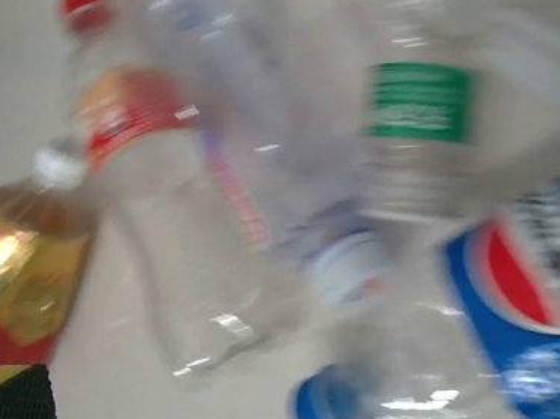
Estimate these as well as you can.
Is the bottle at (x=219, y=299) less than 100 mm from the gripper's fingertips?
No.
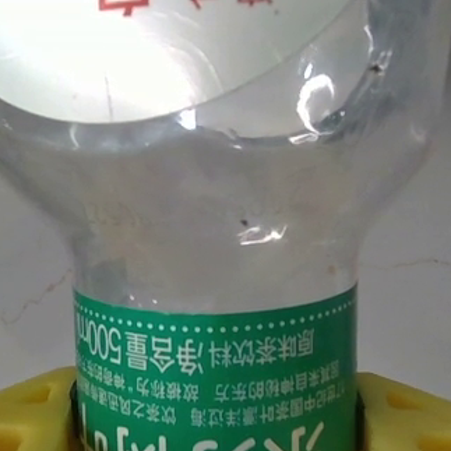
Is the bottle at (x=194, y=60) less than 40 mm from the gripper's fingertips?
No.
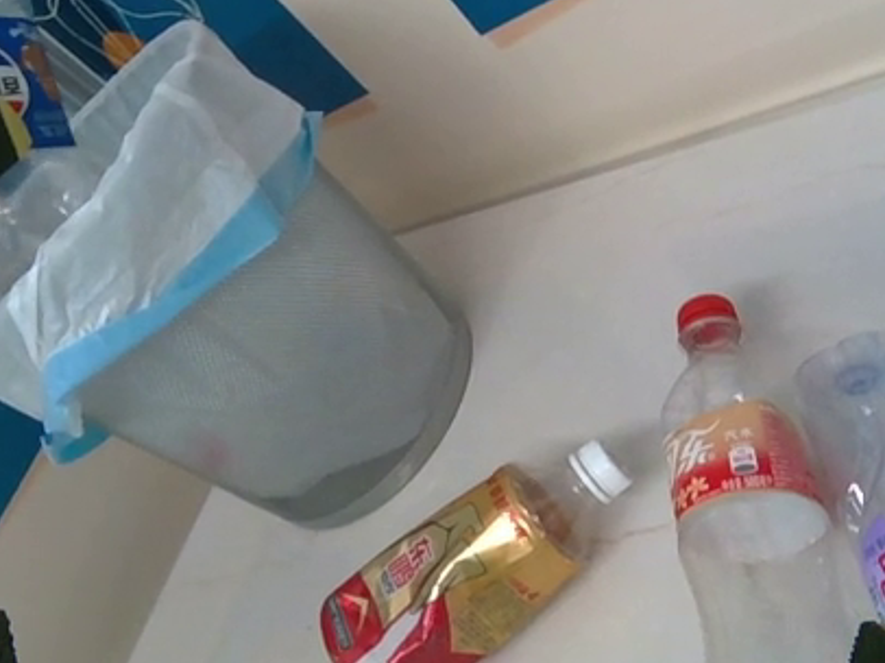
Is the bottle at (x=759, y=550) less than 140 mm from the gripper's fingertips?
No.
